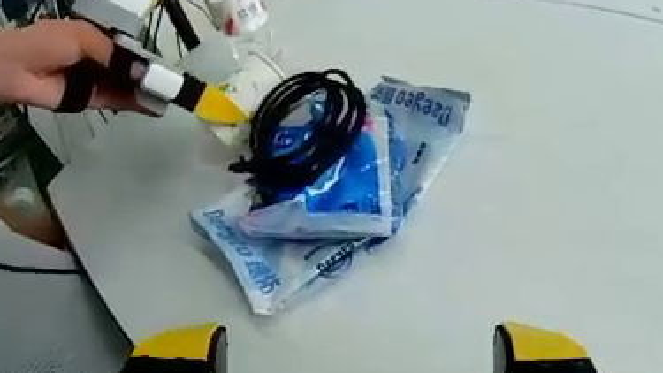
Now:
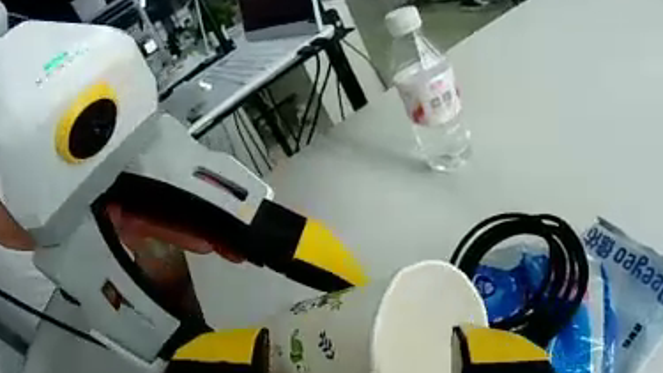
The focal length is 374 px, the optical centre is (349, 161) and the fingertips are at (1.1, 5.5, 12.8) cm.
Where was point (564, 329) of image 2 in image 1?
[349, 153]
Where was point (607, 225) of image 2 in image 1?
[390, 80]
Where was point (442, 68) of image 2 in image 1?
out of view
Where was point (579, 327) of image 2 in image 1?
[362, 150]
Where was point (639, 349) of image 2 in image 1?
[426, 162]
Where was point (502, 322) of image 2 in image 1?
[289, 155]
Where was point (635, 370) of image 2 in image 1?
[425, 178]
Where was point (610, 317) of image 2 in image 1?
[397, 144]
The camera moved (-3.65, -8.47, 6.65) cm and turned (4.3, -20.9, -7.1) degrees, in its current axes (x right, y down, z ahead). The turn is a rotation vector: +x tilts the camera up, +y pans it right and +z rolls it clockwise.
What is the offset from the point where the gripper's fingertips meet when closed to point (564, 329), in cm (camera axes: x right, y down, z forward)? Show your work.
Match in image 1: (349, 153)
Lens distortion: too large to triangulate
Depth by eye ≈ 18.6 cm
Right of the camera ≈ 13.3 cm
Down from the camera ≈ 10.4 cm
Offset = (right, down, depth) - fingertips = (13.3, 10.4, 18.6) - (1.1, 5.5, 12.8) = (12.2, 4.9, 5.8) cm
Between the fingers? no
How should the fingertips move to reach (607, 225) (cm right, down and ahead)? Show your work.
Match in image 1: (390, 80)
Lens distortion: too large to triangulate
Depth by eye ≈ 22.9 cm
Right of the camera ≈ 19.3 cm
Down from the camera ≈ 4.8 cm
Offset = (right, down, depth) - fingertips = (19.3, 4.8, 22.9) - (1.1, 5.5, 12.8) = (18.2, -0.7, 10.1) cm
Between the fingers? no
